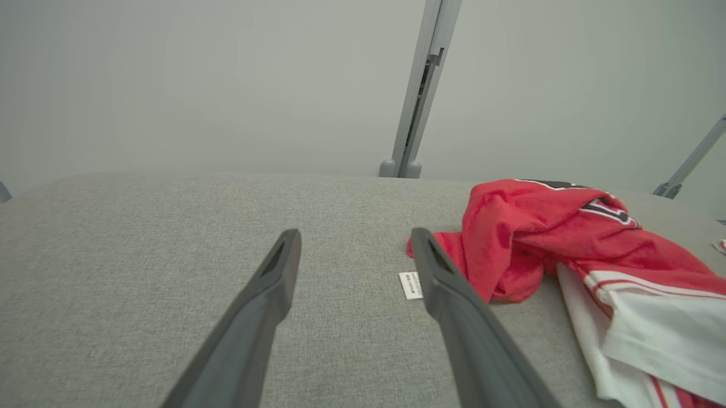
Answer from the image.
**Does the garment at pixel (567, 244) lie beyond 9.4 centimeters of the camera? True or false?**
true

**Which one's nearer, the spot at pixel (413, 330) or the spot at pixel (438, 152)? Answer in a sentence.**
Of the two, the spot at pixel (413, 330) and the spot at pixel (438, 152), the one nearest the camera is the spot at pixel (413, 330).

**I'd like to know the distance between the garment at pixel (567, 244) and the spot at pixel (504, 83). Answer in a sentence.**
The 3D distance between the garment at pixel (567, 244) and the spot at pixel (504, 83) comes to 56.7 centimeters.

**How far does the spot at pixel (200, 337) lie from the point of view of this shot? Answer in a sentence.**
The depth of the spot at pixel (200, 337) is 17.2 centimeters.

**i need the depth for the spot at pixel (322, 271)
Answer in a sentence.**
Judging by eye, the spot at pixel (322, 271) is 22.6 centimeters from the camera.

